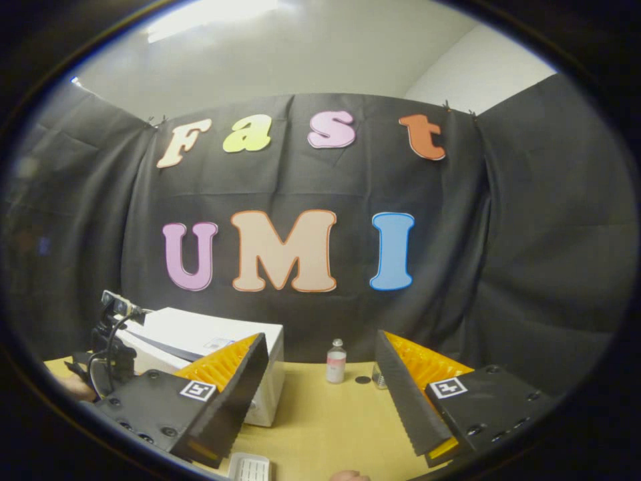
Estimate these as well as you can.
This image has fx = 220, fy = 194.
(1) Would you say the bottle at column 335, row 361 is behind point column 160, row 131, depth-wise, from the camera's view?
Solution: no
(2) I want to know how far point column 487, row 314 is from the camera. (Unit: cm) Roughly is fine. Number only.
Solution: 53
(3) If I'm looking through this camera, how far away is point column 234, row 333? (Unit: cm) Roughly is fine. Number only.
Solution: 43
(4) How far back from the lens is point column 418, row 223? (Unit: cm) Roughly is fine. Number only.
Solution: 68
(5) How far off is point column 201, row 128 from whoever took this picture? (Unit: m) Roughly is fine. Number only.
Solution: 0.77
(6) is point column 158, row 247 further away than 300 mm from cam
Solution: yes
